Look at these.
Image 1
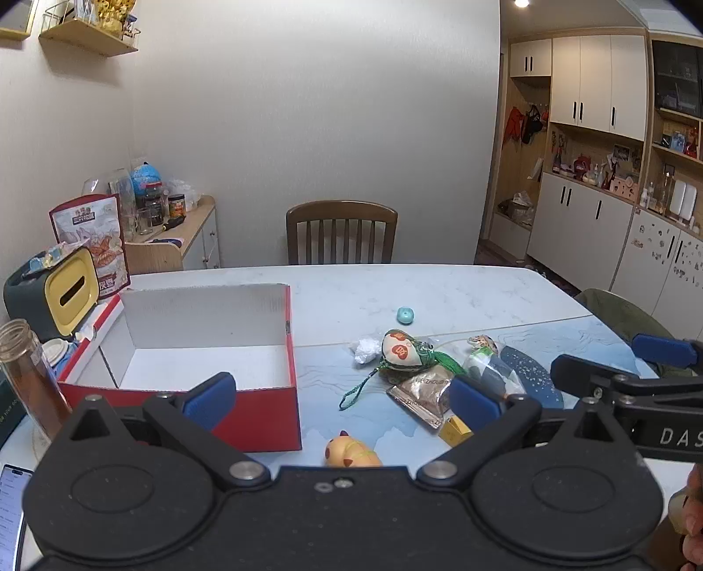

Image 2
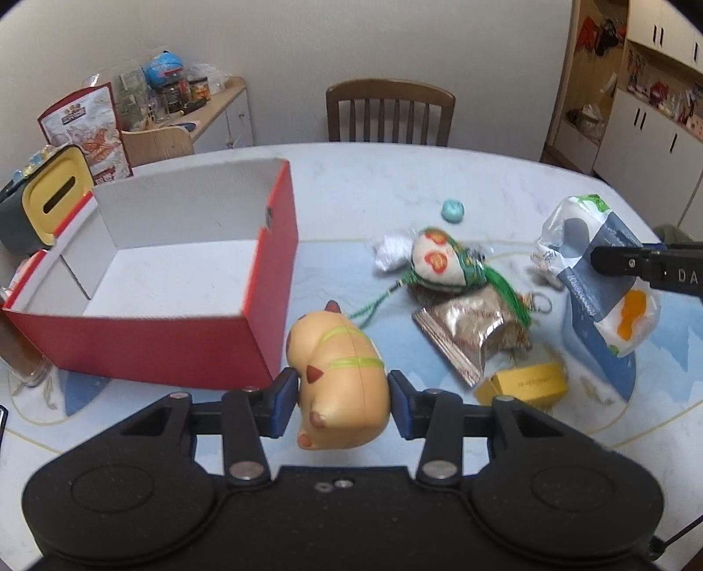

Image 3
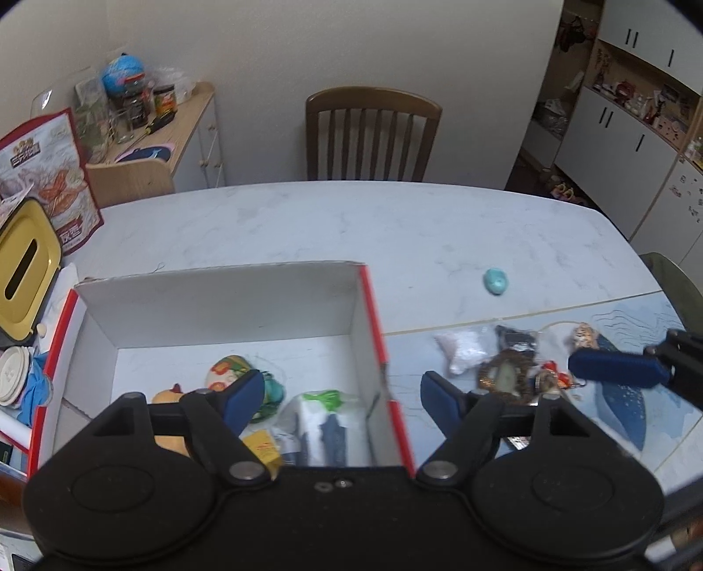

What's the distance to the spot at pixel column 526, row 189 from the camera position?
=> 217.1 cm
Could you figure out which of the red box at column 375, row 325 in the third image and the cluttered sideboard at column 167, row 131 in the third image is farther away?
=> the cluttered sideboard
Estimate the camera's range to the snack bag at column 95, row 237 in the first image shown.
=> 54.1 cm
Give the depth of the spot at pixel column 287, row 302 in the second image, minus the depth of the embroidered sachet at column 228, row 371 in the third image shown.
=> 5.7 cm
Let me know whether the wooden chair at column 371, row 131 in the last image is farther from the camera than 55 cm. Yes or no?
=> yes
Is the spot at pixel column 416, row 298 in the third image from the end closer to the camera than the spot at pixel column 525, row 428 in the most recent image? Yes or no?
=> no
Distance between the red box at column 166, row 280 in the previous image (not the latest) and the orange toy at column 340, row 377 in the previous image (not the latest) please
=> 30.9 cm
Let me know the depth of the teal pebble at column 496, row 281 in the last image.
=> 40.0 cm
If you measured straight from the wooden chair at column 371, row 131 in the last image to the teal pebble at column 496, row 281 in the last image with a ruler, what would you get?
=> 84.4 cm
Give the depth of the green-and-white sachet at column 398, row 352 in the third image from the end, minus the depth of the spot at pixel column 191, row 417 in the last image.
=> 34.7 cm
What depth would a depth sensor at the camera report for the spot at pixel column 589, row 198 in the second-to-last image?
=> 18.0 cm
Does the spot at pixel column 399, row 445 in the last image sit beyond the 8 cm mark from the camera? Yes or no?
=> yes
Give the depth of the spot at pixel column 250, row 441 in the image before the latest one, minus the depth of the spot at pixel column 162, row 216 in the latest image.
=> -38.6 cm
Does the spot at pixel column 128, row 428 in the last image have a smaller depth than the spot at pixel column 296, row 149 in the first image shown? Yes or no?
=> yes
